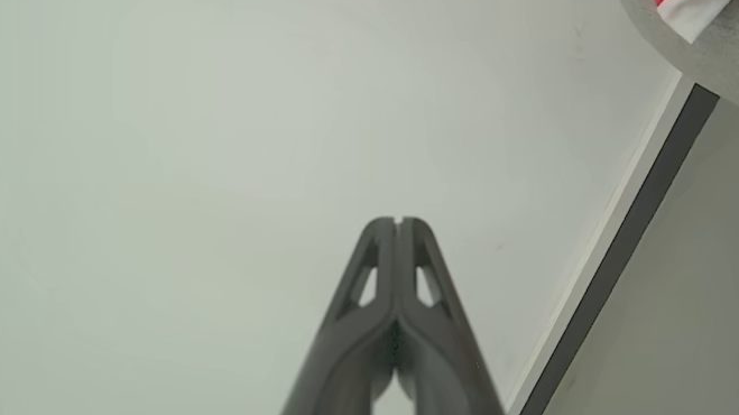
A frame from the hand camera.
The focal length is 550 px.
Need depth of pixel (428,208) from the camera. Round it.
0.73 m.
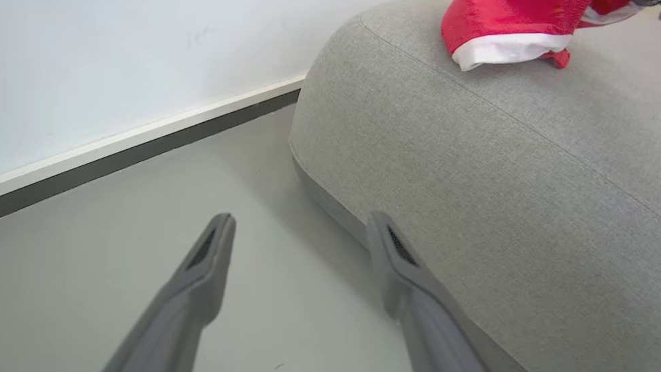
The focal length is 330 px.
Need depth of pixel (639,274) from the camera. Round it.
0.31 m.
